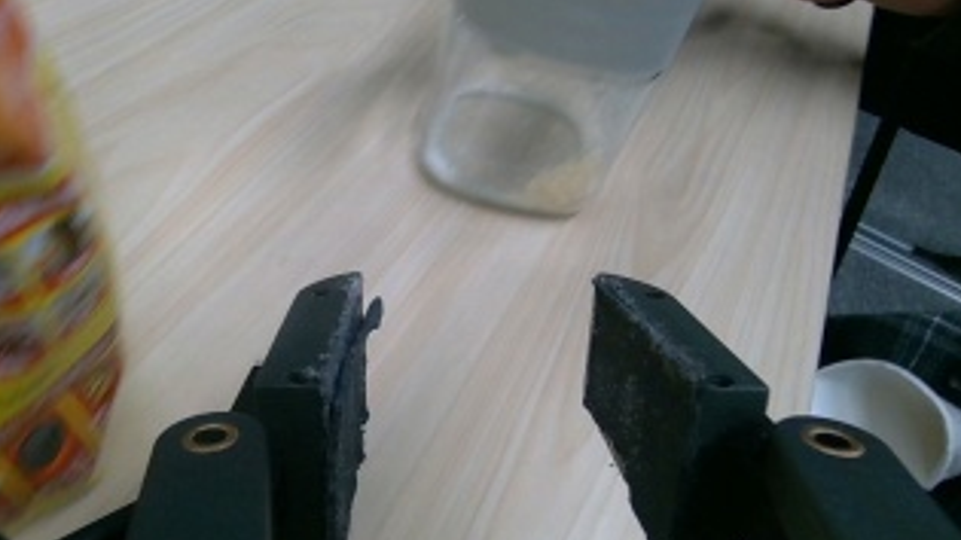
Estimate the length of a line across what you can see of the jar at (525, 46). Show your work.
Real size ≈ 6.8 cm
Endpoints: (449, 30), (658, 75)
Size in pixels = sqrt((658 - 449)^2 + (75 - 30)^2) = 214 px
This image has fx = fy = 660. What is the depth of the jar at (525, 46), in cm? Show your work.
Distance = focal length * real size / size in pixels = 660 * 6.8 / 214 = 21.0 cm
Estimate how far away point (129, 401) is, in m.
0.181
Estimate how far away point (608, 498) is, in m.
0.190
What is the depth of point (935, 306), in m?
1.222
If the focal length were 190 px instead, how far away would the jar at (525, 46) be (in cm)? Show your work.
Distance = focal length * real size / size in pixels = 190 * 6.8 / 214 = 6.0 cm
